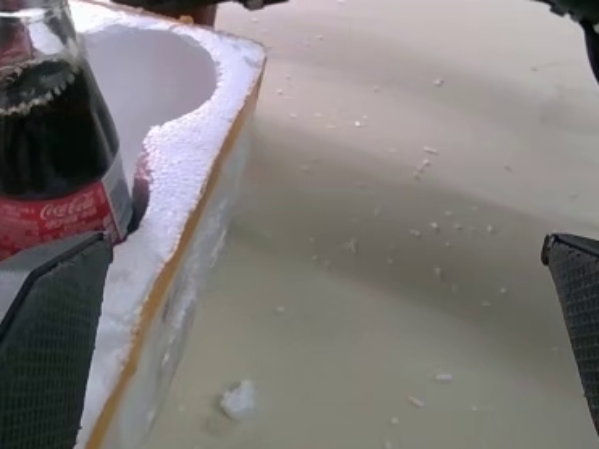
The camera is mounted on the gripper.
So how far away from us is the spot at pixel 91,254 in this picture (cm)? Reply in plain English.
The camera sees the spot at pixel 91,254 at a depth of 9.4 cm.
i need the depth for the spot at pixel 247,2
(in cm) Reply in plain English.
Along the camera's viewing axis, the spot at pixel 247,2 is 34.8 cm out.
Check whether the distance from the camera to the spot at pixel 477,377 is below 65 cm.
yep
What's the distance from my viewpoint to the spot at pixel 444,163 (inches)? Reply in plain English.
Seen from the camera, the spot at pixel 444,163 lies at a depth of 15.7 in.
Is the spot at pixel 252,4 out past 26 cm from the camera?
yep
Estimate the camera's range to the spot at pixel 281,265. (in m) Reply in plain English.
The spot at pixel 281,265 lies at roughly 0.319 m from the camera.
